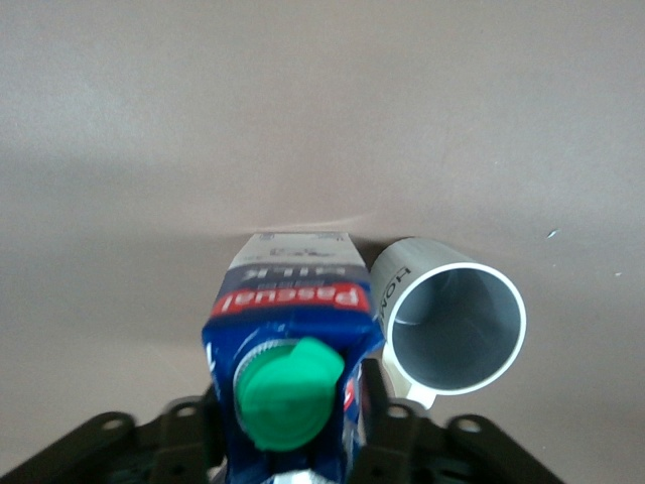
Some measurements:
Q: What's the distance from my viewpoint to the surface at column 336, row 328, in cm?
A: 12.8cm from the camera.
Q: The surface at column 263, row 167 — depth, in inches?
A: It's roughly 11.6in from the lens.
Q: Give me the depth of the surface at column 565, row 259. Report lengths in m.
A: The depth is 0.320m.
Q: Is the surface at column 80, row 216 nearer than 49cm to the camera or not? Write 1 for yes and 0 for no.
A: 1
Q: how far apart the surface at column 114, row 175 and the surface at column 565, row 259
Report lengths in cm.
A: ~36.3cm
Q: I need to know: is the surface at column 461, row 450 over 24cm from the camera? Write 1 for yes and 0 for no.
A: 0
